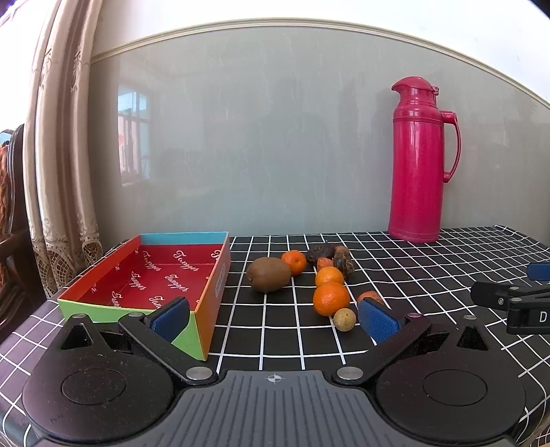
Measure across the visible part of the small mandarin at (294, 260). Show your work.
Actual size ≈ 3.7 cm
Endpoints: (289, 251), (302, 271)
Size in the image = sqrt((302 - 289)^2 + (271 - 251)^2) = 24 px
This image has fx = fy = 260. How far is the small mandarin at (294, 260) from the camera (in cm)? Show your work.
Distance from the camera = focal length * actual size / size in the image = 260 * 3.7 / 24 = 40.1 cm
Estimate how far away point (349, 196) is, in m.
0.601
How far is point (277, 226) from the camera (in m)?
0.618
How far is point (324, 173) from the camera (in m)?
0.586
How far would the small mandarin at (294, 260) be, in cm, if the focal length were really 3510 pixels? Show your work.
Distance from the camera = focal length * actual size / size in the image = 3510 * 3.7 / 24 = 541.1 cm
